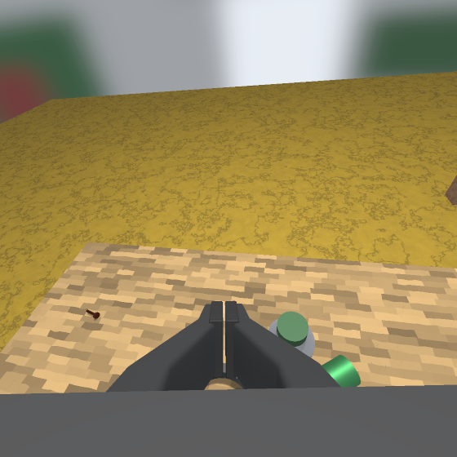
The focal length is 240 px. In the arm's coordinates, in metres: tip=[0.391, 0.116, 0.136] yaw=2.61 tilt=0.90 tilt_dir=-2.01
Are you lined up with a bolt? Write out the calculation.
Bolt: pixel (94, 314)
Where the gripper would land if lowered straight down: (247, 413)
Error right in the image ≈ -0.225 m
Error up in the image ≈ 0.128 m
Image right, in the arm's axes = (cos(yaw), sin(yaw)) = (cos(2.61), sin(2.61)) = (-0.862, 0.507)
Image up, in the arm's axes = (-sin(yaw), cos(yaw)) = (-0.507, -0.862)
Move = error right × image right + error up × image up = -0.225 × (-0.862, 0.507) + 0.128 × (-0.507, -0.862) = (0.129, -0.224) m
New position = tip + move = (0.391, 0.116) + (0.129, -0.224) = (0.520, -0.108) m
Distance to move = √(0.129² + (-0.224)²) = 0.258 m
Lined up (within 0.02 m)? 0.258 ≥ 0.02, so no
